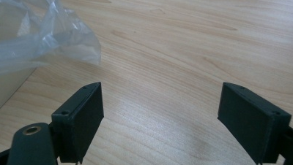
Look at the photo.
What distance is the spot at [48, 62] from the camera at? [inches] Format: JSON

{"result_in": 7.2}

The spot at [121, 45] is how far from the camera? [inches] Format: JSON

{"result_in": 7.4}

Looking at this photo, what's the depth of the spot at [274, 11]? [inches] Format: JSON

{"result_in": 7.9}

Could you figure out which of the spot at [124, 21] and the spot at [227, 98] is farther away? Format: JSON

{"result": "spot at [124, 21]"}

Depth reading at the spot at [105, 95]? [inches] Format: JSON

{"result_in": 6.2}

how far away is the spot at [249, 128] from the camera in this shot
[inches] Format: JSON

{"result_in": 2.9}

What's the distance between the spot at [274, 11] and the spot at [121, 45]? [inches] Format: JSON

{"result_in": 7.9}

